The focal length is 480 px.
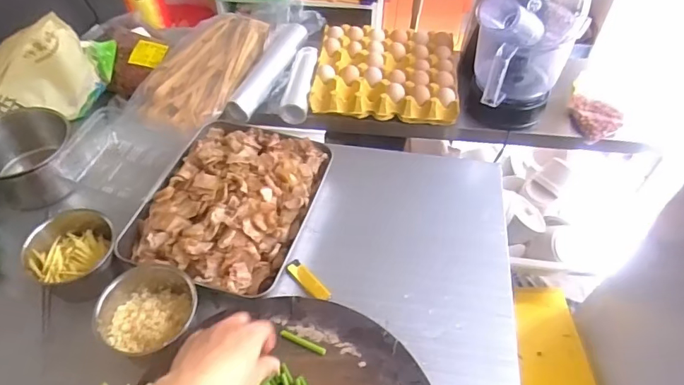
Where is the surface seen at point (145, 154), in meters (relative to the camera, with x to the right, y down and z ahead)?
(-0.344, -0.066, 0.834)

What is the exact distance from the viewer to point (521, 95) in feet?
3.018

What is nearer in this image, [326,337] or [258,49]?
[326,337]

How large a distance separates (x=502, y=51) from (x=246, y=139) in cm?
45.5

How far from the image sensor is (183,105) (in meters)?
0.901

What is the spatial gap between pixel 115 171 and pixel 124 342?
33.4 centimetres

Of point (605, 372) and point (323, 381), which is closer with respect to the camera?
point (323, 381)

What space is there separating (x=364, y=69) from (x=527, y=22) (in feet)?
1.066

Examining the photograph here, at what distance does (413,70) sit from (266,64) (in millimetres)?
314

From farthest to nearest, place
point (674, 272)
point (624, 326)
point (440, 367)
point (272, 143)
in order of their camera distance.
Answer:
point (624, 326) > point (674, 272) > point (272, 143) > point (440, 367)

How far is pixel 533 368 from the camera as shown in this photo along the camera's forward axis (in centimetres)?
112.0

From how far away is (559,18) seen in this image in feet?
2.733

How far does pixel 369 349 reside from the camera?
0.558 metres

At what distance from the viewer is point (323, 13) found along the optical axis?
179.8 cm

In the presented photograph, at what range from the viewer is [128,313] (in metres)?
0.615

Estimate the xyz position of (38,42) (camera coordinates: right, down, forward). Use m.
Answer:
(-0.452, -0.224, 0.711)

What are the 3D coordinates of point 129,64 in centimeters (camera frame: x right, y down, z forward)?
(-44.0, -26.6, 99.0)

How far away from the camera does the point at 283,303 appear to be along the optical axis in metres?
0.599

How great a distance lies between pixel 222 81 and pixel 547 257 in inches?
34.22

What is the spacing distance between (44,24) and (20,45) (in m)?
0.048

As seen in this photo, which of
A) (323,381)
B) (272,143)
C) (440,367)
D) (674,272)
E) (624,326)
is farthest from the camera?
(624,326)

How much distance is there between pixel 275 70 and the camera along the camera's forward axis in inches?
40.02

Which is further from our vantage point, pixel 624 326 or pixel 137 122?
pixel 624 326
